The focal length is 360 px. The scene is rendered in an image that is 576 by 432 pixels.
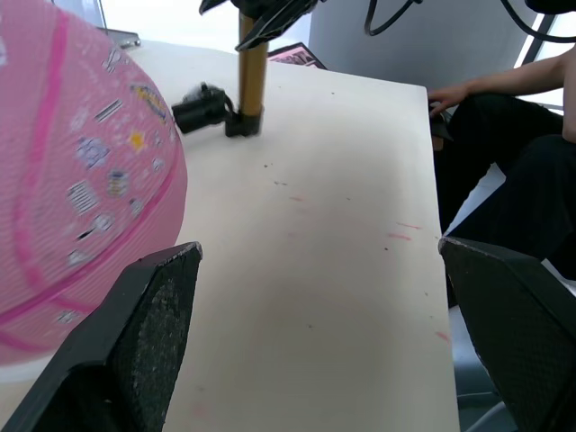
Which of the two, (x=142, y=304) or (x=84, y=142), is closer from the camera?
(x=142, y=304)

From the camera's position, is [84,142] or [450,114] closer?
[84,142]

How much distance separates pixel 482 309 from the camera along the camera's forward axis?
82 mm

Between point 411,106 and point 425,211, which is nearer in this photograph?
point 425,211

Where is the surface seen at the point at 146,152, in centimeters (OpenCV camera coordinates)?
(-5.4, -2.4, 13.5)

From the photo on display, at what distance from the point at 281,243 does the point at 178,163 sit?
0.134 metres

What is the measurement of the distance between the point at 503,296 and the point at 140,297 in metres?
0.073

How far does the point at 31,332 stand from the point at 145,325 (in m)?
0.079

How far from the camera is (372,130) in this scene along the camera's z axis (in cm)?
47.7

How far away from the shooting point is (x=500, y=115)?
33.49 inches

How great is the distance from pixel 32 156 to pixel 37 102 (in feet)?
0.056

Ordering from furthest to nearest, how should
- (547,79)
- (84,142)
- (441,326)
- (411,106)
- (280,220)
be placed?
(547,79) > (411,106) > (280,220) > (441,326) > (84,142)

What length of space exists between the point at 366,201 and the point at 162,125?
0.228 meters

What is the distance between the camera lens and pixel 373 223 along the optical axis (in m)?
0.309

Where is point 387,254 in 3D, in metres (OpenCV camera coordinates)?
(0.077, 0.030, 0.278)

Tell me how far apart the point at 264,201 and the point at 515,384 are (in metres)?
0.265

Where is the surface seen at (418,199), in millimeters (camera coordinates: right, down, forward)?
(126, -16, 348)

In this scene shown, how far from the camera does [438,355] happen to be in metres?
0.209

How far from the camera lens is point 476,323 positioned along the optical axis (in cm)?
8.5

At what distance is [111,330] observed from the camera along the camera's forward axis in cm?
5.9

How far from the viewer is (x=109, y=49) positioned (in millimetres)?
145

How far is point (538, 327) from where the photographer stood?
6.4 centimetres

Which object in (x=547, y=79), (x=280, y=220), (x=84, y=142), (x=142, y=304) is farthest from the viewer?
(x=547, y=79)
